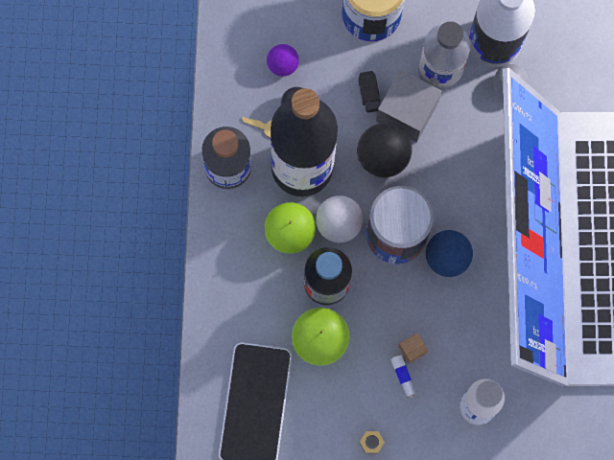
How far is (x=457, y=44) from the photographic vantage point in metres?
2.31

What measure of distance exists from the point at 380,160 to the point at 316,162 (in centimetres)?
13.8

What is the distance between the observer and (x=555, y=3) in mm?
2481

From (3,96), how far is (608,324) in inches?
46.17

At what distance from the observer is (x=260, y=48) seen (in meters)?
2.46

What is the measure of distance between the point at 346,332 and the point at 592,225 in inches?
13.03

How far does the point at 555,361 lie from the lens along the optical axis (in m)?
2.33

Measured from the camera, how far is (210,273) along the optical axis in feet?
7.89

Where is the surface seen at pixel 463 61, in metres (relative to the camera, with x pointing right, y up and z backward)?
(0.186, 0.200, -2.362)

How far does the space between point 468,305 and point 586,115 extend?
0.28 meters

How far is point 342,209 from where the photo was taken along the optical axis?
2.37m

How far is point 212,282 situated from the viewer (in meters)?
2.40

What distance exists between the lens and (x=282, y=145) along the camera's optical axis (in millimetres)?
2236

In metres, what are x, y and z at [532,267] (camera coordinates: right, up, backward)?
(0.258, -0.043, -2.273)

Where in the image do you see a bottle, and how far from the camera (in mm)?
[226, 157], 2327 mm
